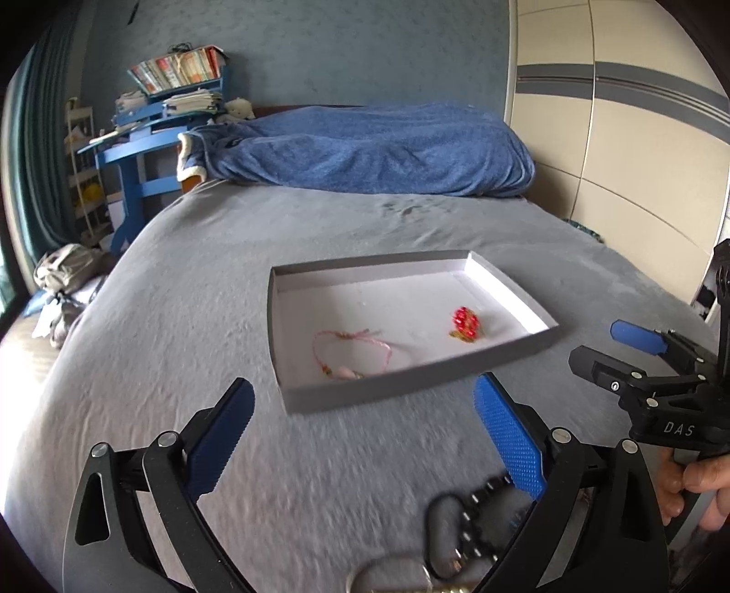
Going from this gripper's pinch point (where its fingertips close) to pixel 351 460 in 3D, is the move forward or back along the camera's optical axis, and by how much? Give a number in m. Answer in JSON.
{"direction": "forward", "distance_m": 0.046}

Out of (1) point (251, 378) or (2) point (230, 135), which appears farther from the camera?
(2) point (230, 135)

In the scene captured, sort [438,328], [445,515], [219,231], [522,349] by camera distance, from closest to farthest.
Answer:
[445,515], [522,349], [438,328], [219,231]

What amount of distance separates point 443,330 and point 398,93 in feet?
5.745

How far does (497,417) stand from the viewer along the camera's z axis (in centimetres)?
8.6

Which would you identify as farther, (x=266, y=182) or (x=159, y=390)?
(x=266, y=182)

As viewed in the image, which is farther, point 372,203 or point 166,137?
point 166,137

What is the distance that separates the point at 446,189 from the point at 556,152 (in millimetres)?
1064

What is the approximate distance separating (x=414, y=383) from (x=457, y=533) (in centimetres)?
12.5

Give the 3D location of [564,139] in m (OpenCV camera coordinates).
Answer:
(1.191, -0.970, 1.152)

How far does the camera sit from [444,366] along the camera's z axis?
0.218 metres

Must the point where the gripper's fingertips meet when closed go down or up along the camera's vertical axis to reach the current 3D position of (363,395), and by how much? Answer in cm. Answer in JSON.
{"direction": "down", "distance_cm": 3.8}

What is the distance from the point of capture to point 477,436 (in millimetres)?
193

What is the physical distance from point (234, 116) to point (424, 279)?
1535 mm

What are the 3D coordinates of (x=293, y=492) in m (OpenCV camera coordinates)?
(-0.048, 0.127, 0.152)

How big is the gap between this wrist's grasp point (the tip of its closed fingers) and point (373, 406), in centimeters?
10.0

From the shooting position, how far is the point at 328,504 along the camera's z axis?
147 mm

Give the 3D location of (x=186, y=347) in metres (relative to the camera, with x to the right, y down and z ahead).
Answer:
(-0.187, 0.048, 0.250)

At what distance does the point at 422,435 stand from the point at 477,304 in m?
0.207

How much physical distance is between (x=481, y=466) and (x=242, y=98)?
190.7 cm

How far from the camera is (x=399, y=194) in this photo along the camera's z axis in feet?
3.079

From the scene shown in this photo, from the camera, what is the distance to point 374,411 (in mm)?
214

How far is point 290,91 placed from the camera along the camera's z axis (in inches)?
50.92

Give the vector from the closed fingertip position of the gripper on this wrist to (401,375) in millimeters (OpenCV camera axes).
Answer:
(28, 21, 77)

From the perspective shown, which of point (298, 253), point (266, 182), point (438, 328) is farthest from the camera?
point (266, 182)

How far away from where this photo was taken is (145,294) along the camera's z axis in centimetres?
30.7

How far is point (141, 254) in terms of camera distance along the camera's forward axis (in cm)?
39.7
